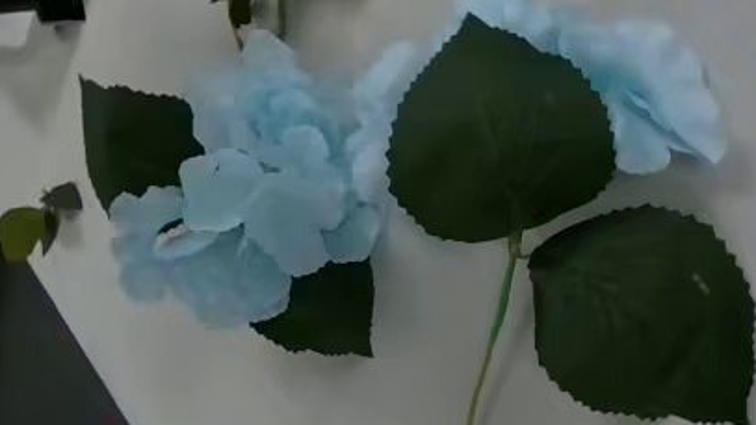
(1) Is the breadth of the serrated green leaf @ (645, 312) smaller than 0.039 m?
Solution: no
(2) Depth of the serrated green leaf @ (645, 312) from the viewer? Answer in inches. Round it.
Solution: It's 11 in away.
